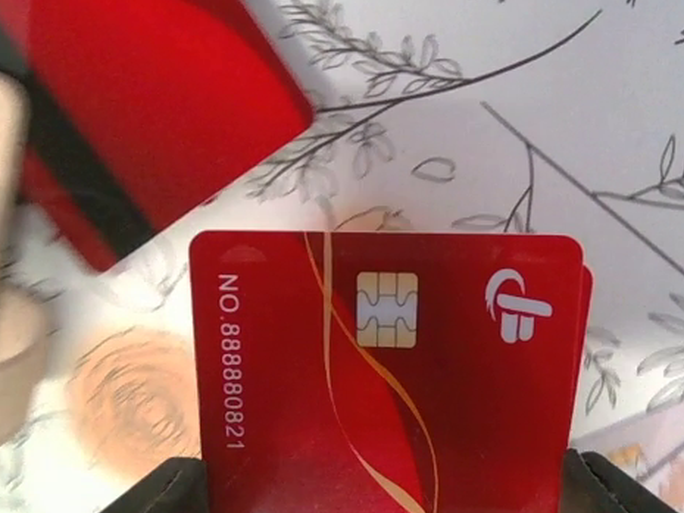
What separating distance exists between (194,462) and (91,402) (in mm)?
54

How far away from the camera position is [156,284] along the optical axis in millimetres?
124

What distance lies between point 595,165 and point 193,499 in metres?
0.081

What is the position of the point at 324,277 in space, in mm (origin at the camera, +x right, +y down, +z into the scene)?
(-2, 3, 88)

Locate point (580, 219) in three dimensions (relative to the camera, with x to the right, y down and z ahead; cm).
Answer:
(4.1, -0.6, 10.7)

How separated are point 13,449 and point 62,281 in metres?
0.044

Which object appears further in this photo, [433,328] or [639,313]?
[639,313]

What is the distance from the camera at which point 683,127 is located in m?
0.099

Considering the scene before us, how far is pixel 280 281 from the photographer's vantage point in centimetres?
8.9

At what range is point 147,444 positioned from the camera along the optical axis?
136 mm

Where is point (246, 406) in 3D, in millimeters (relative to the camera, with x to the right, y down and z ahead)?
(-14, 22, 93)

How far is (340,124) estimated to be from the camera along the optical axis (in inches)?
4.27

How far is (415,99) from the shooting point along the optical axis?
0.105m

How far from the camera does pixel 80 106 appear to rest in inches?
4.39

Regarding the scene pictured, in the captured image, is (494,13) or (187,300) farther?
(187,300)

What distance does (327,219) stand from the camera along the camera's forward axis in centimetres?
11.4

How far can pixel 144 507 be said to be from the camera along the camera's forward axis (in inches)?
2.98

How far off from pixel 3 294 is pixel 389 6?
0.299ft

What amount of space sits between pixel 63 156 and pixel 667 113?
0.338 feet

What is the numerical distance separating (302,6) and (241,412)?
0.213 ft
